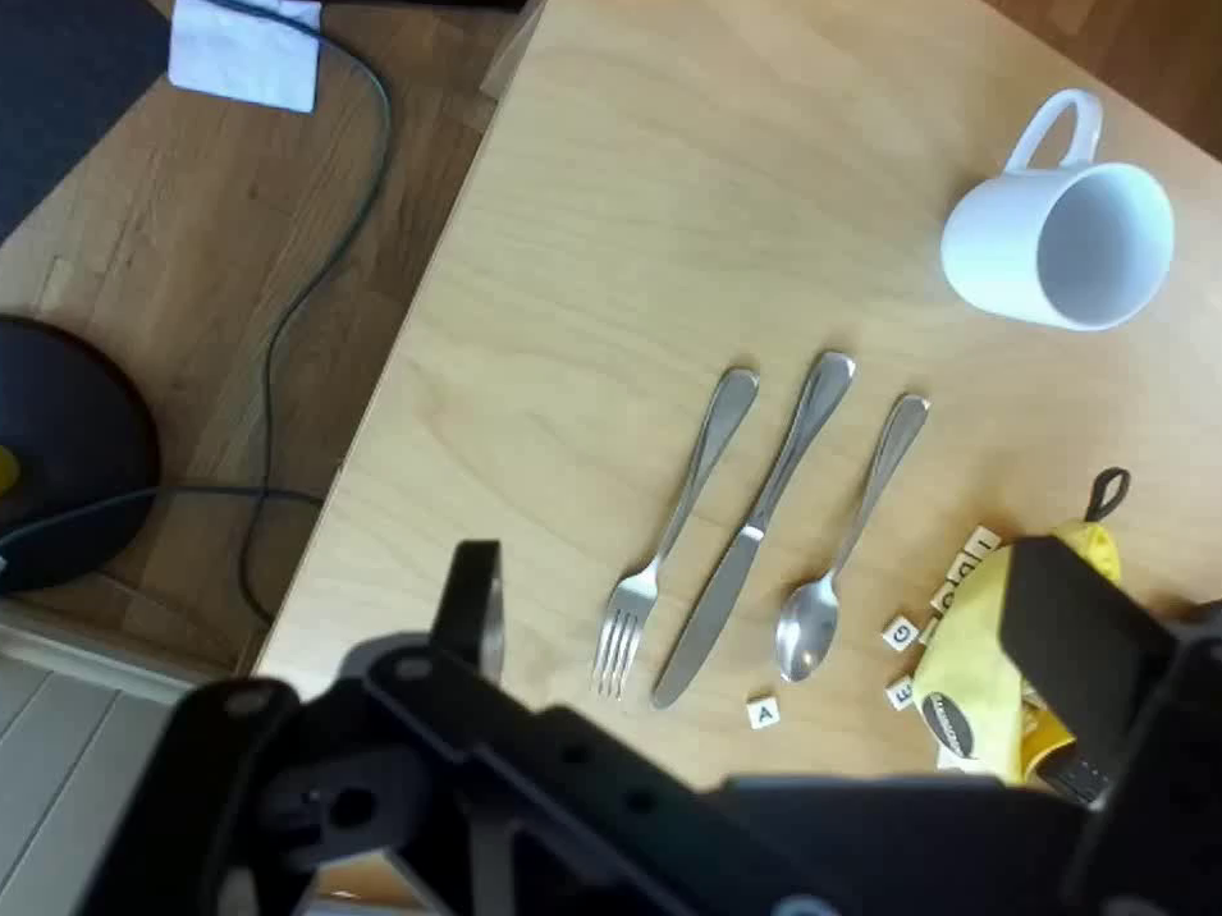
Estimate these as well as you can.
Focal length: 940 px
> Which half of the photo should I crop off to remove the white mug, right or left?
right
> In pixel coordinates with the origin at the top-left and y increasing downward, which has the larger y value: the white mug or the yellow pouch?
the yellow pouch
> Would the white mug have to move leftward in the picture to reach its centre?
yes
